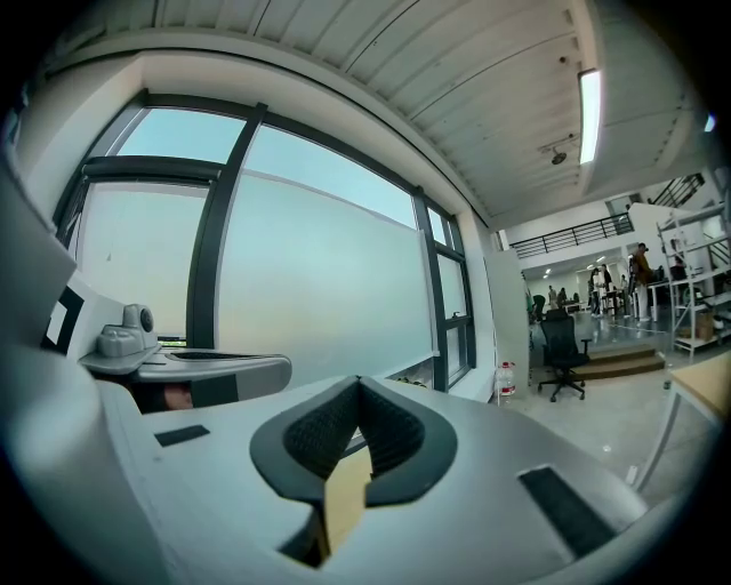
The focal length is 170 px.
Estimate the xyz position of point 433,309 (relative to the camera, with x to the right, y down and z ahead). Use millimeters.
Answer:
(665, 162, 1516)

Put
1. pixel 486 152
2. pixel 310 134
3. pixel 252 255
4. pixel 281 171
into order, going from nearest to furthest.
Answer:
pixel 252 255
pixel 281 171
pixel 310 134
pixel 486 152

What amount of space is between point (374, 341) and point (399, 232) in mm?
944

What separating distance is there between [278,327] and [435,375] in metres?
1.43

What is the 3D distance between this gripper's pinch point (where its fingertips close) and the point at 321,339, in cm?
83.2

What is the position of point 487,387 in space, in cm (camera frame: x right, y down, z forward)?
(136.7, 104.7, 148.5)

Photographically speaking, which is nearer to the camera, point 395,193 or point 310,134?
point 310,134

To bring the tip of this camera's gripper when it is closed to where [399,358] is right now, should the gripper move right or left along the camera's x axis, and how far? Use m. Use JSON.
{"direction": "right", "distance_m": 0.288}

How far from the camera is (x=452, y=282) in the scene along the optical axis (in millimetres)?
1910

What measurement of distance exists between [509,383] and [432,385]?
3.232 ft

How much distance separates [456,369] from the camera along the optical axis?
1.85 m

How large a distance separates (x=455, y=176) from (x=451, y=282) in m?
1.25

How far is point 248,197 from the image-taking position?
74.9 centimetres

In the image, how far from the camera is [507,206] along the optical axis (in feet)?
7.42

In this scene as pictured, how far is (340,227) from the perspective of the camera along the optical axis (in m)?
1.08

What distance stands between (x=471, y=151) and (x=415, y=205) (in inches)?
36.42

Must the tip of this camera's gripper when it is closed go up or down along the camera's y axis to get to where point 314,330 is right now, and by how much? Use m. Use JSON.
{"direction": "down", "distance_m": 0.152}

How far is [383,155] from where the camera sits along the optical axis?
1319 millimetres

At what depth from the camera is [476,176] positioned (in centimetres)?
176.3

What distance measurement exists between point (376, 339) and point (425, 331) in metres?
0.58

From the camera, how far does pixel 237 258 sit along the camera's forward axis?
2.273 ft

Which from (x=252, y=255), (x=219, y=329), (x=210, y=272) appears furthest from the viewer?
(x=252, y=255)

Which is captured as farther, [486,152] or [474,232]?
[474,232]

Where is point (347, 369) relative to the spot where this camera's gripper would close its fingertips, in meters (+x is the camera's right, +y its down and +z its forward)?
(-0.070, 0.399, 0.841)

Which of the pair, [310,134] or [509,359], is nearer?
[310,134]

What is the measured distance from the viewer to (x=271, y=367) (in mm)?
113

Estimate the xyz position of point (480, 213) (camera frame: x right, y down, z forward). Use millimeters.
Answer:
(1932, -1274, 2335)
